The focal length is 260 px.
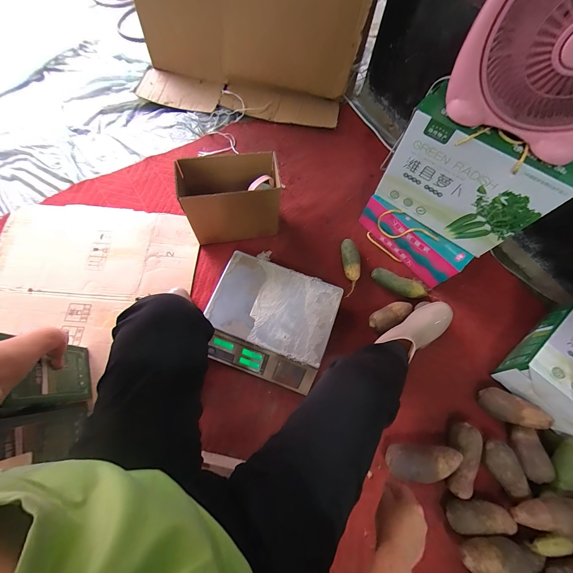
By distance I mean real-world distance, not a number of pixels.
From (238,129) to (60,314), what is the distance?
0.925 m

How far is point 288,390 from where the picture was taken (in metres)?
0.723

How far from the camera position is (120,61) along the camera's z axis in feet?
4.076

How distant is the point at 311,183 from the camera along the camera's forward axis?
101.4 cm

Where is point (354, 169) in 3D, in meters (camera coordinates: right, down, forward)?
(0.265, -0.455, 1.010)

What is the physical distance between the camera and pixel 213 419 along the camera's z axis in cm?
71.5

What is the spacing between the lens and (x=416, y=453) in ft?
2.127

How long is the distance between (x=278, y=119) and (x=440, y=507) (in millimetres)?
1380

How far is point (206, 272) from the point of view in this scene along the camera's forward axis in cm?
84.6

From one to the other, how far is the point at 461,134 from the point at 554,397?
669 millimetres

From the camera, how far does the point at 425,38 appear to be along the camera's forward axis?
2.776 ft

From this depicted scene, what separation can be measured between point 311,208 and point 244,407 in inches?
27.30

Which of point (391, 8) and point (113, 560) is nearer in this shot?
point (113, 560)

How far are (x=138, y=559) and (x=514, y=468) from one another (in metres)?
0.809

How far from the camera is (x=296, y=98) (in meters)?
1.078

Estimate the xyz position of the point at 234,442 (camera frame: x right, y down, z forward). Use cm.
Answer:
(-13.6, 41.1, 68.4)

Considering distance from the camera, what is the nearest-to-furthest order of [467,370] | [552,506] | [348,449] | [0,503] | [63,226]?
[0,503]
[348,449]
[552,506]
[467,370]
[63,226]

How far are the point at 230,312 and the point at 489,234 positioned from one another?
0.706 m

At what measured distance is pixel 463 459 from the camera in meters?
0.635

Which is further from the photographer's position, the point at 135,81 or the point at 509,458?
the point at 135,81

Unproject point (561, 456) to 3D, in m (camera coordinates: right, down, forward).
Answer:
(0.692, 0.427, 0.653)

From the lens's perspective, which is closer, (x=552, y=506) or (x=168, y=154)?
(x=552, y=506)

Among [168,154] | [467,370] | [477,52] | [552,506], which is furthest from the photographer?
[168,154]
